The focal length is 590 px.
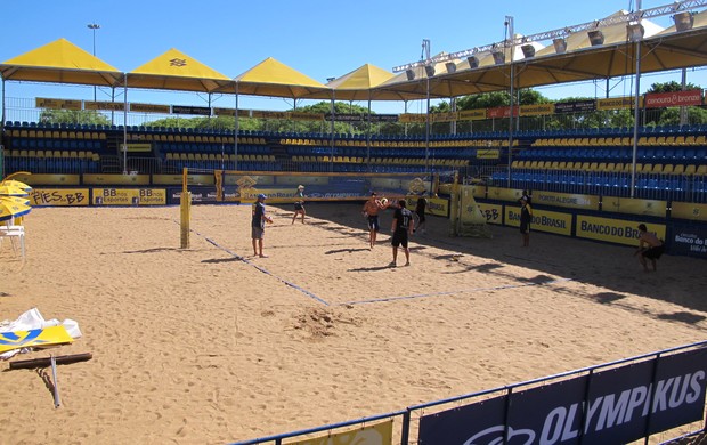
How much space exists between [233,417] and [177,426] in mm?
604

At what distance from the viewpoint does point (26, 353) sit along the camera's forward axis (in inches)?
327

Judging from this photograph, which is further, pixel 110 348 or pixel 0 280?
pixel 0 280

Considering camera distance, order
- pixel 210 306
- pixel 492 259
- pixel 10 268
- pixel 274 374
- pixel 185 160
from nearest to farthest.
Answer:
pixel 274 374 < pixel 210 306 < pixel 10 268 < pixel 492 259 < pixel 185 160

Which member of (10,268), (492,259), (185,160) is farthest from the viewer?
(185,160)

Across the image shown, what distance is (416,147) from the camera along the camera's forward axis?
4253 centimetres

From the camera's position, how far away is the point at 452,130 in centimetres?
4203

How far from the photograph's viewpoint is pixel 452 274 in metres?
14.8

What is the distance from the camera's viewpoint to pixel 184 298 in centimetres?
1155

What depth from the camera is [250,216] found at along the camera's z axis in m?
26.6

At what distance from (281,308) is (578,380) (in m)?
6.64

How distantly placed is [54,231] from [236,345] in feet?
46.7

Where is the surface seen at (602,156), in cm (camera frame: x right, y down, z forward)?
(1186, -312, 2786)

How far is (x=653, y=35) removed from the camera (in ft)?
69.2

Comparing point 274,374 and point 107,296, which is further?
point 107,296

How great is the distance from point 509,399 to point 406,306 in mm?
6702

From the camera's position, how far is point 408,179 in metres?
27.4

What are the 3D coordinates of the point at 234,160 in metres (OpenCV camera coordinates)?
(-7.64, -3.99, 37.56)

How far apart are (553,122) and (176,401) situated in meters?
42.5

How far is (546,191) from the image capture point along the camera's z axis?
2527cm

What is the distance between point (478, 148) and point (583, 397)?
32.4 meters

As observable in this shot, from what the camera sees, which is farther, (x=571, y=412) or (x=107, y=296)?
(x=107, y=296)

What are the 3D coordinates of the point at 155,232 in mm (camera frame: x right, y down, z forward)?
(-6969, 341, 20625)
